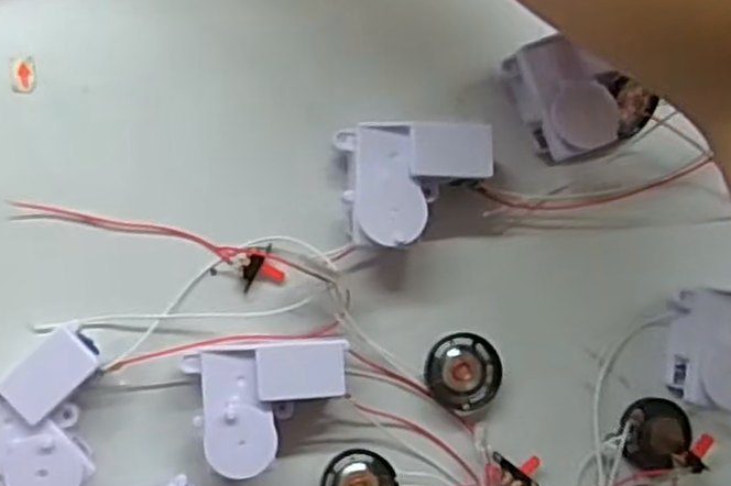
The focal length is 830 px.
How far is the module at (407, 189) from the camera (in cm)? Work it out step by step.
Edge pixels: (334, 148), (493, 148)
True size ≈ 5.3 cm
Apparent size = 493 − 334 = 159 px
Depth = focal length × true size / apparent size = 830 × 5.3 / 159 = 27.7 cm
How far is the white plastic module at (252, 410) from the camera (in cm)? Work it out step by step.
Edge pixels: (183, 371), (345, 371)
True size ≈ 5.2 cm
Apparent size = 345 − 183 = 162 px
Depth = focal length × true size / apparent size = 830 × 5.2 / 162 = 26.6 cm
